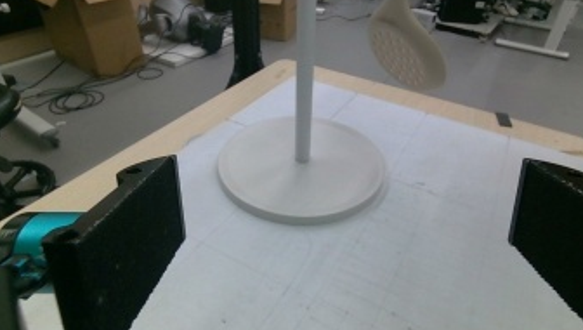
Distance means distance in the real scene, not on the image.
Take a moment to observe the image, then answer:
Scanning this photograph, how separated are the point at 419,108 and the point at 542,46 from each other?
9.221ft

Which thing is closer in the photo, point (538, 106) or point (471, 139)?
point (471, 139)

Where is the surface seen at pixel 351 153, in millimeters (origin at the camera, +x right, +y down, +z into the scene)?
(79, -15, 489)

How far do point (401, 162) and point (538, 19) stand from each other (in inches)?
145.56

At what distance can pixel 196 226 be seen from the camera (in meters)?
0.40

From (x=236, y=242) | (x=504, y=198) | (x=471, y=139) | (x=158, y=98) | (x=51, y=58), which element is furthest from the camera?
(x=51, y=58)

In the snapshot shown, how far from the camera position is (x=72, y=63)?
2225mm

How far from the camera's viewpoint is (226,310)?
1.071 feet

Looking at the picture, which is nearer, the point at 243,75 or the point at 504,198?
the point at 504,198

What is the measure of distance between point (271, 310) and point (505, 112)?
6.653ft

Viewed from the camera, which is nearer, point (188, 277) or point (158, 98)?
point (188, 277)

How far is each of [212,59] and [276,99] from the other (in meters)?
1.86

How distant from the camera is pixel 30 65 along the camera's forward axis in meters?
2.22

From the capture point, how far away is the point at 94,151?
1.58 metres

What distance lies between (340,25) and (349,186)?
284.1cm

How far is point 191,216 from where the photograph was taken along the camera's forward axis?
412mm

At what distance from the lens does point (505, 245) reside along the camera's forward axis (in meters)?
0.39

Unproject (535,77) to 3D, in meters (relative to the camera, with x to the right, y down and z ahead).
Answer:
(1.572, -0.564, 2.326)

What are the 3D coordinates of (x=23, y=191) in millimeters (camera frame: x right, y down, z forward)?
(-839, 84, 1215)

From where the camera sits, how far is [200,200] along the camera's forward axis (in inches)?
17.02

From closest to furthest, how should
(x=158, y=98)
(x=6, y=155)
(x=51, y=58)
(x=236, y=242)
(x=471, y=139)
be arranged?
(x=236, y=242) → (x=471, y=139) → (x=6, y=155) → (x=158, y=98) → (x=51, y=58)

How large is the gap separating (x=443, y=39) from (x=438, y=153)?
8.776ft

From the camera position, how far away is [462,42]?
109.83 inches
